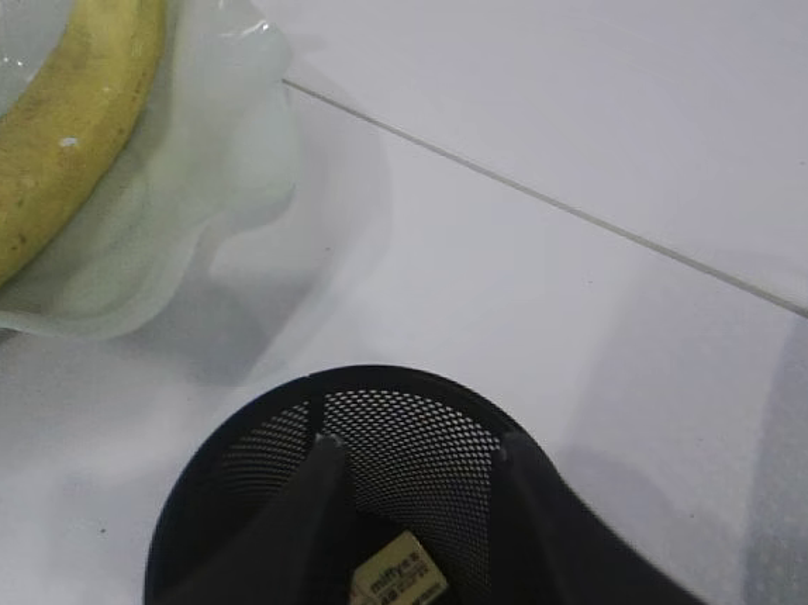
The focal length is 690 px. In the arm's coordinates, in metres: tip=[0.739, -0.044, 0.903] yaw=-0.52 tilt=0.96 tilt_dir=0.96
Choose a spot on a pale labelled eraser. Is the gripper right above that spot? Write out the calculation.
Pale labelled eraser: pixel (392, 591)
Spot straight below the gripper: (366, 569)
Gap right in the picture ≈ 0.008 m
Gap up in the picture ≈ -0.006 m
Picture right, in the arm's axes = (cos(yaw), sin(yaw)) = (cos(-0.52), sin(-0.52)) = (0.868, -0.497)
Picture up, in the arm's axes = (-sin(yaw), cos(yaw)) = (0.497, 0.868)
Move = gap right × picture right + gap up × picture up = 0.008 × (0.868, -0.497) + (-0.006) × (0.497, 0.868) = (0.004, -0.009) m
New position = tip + move = (0.739, -0.044) + (0.004, -0.009) = (0.743, -0.053) m
Length of the move = √(0.004² + (-0.009)²) = 0.010 m
Lined up (within 0.02 m)? 0.010 < 0.02, so yes
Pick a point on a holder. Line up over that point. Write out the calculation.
Holder: pixel (396, 377)
Spot straight below the gripper: (366, 569)
Gap right in the picture ≈ -0.002 m
Gap up in the picture ≈ 0.027 m
Picture right, in the arm's axes = (cos(yaw), sin(yaw)) = (cos(-0.52), sin(-0.52)) = (0.868, -0.497)
Picture up, in the arm's axes = (-sin(yaw), cos(yaw)) = (0.497, 0.868)
Move = gap right × picture right + gap up × picture up = -0.002 × (0.868, -0.497) + 0.027 × (0.497, 0.868) = (0.012, 0.024) m
New position = tip + move = (0.739, -0.044) + (0.012, 0.024) = (0.751, -0.020) m
Length of the move = √(0.012² + 0.024²) = 0.027 m
Lined up before the move (within 0.02 m)? 0.027 ≥ 0.02, so no
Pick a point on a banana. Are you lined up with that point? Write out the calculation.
Banana: pixel (58, 155)
Spot straight below the gripper: (366, 569)
Gap right in the picture ≈ -0.121 m
Gap up in the picture ≈ 0.146 m
Picture right, in the arm's axes = (cos(yaw), sin(yaw)) = (cos(-0.52), sin(-0.52)) = (0.868, -0.497)
Picture up, in the arm's axes = (-sin(yaw), cos(yaw)) = (0.497, 0.868)
Move = gap right × picture right + gap up × picture up = -0.121 × (0.868, -0.497) + 0.146 × (0.497, 0.868) = (-0.032, 0.187) m
New position = tip + move = (0.739, -0.044) + (-0.032, 0.187) = (0.707, 0.143) m
Length of the move = √((-0.032)² + 0.187²) = 0.190 m
Lined up (within 0.02 m)? 0.190 ≥ 0.02, so no
